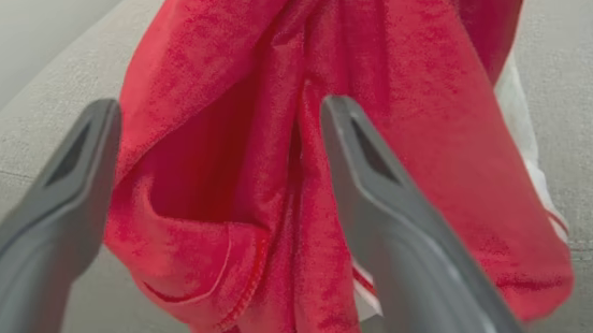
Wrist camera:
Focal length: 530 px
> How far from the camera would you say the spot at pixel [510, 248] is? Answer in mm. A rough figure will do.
172 mm.
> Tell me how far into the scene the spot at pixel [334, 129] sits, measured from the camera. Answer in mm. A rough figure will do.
92 mm.
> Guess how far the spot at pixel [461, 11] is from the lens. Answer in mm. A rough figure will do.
171 mm.
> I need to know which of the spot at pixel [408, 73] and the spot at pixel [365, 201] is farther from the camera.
The spot at pixel [408, 73].
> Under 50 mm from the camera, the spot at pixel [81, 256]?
No.
